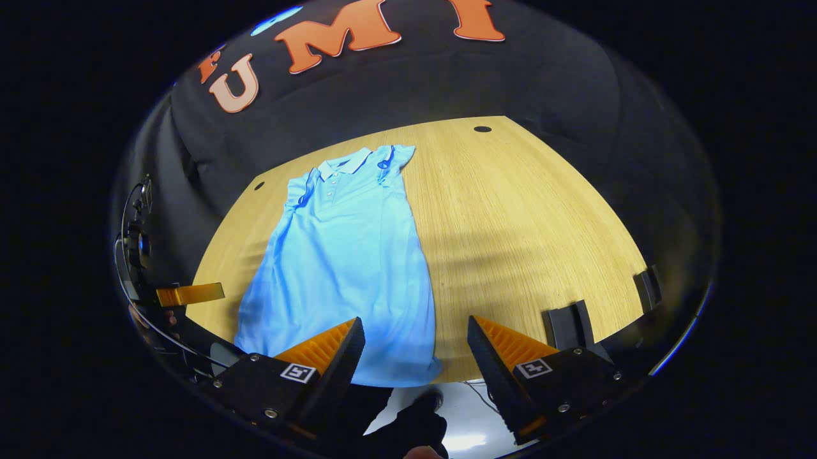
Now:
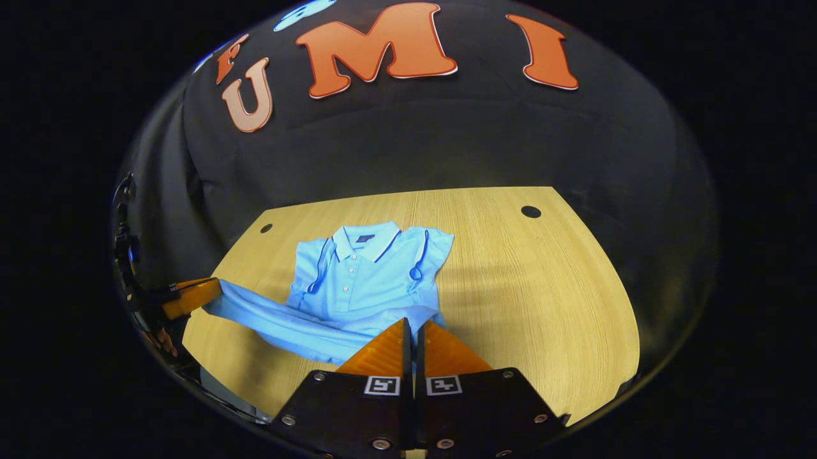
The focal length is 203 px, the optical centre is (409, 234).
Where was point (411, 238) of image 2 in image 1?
[380, 153]
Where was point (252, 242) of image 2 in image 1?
[247, 199]
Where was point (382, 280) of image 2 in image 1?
[359, 182]
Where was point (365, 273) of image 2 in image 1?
[344, 181]
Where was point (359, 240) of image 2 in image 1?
[339, 165]
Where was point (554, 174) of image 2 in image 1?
[503, 105]
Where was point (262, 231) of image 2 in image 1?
[255, 189]
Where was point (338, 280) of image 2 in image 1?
[323, 190]
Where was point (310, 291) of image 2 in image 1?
[300, 203]
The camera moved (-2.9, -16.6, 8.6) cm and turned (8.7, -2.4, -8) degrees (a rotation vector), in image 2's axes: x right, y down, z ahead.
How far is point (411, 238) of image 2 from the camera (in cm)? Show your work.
Match in image 1: (380, 153)
Lens distortion: too large to triangulate
Depth by eye ≈ 41.5 cm
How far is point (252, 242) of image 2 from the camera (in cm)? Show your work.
Match in image 1: (247, 199)
Lens distortion: too large to triangulate
Depth by eye ≈ 52.2 cm
